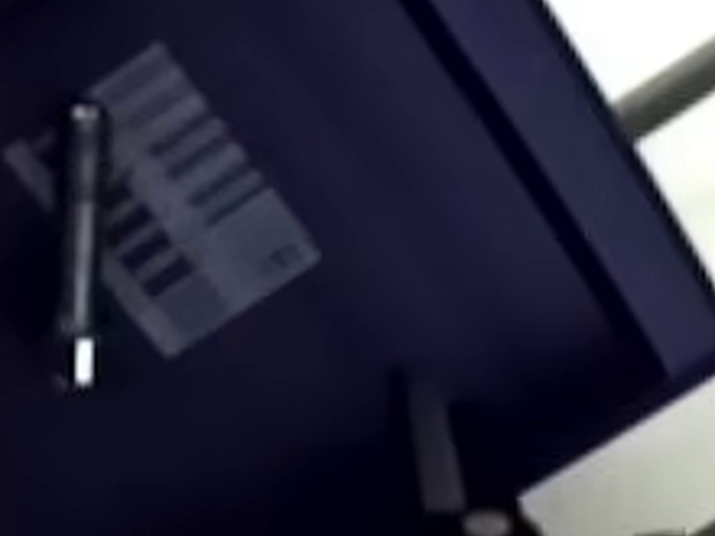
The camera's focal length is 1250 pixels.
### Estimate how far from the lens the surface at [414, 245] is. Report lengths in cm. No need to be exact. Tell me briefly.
The surface at [414, 245] is at a depth of 23 cm.

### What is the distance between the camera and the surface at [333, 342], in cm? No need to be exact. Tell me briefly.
The surface at [333, 342] sits 23 cm from the camera.

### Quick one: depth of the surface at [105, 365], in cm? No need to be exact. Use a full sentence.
Looking through the camera, the surface at [105, 365] is about 23 cm away.

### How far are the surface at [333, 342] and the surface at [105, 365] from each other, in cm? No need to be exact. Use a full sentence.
In the real scene, the surface at [333, 342] and the surface at [105, 365] are separated by 4 cm, point to point.

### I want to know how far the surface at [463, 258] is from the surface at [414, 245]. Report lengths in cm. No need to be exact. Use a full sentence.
The vector from the surface at [463, 258] to the surface at [414, 245] has a length of 1 cm.

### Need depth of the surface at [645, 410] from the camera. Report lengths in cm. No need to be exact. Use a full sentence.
The distance from the camera to the surface at [645, 410] is 22 cm.

